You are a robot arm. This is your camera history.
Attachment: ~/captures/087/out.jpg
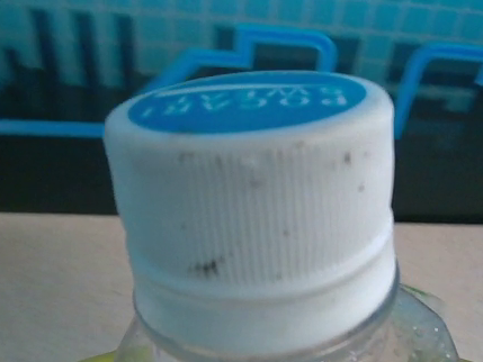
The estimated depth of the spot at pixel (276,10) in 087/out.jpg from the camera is 49.8 cm.
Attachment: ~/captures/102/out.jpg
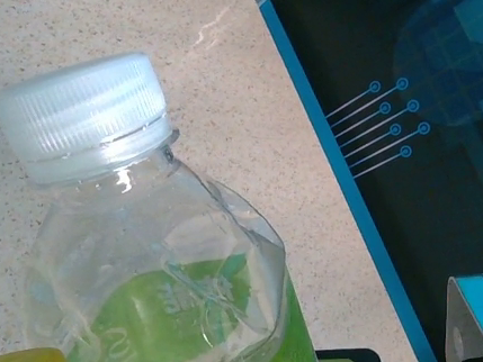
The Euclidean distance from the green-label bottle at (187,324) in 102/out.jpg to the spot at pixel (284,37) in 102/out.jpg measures 70.8 cm.
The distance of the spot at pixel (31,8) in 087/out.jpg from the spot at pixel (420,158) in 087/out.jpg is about 52.9 cm.
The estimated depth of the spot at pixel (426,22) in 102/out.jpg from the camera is 60.1 cm.
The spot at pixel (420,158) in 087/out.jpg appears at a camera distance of 63.6 cm.
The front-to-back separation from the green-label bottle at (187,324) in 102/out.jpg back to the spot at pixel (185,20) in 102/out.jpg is 47.3 cm.
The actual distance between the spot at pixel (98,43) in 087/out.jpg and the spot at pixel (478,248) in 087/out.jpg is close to 62.0 cm.
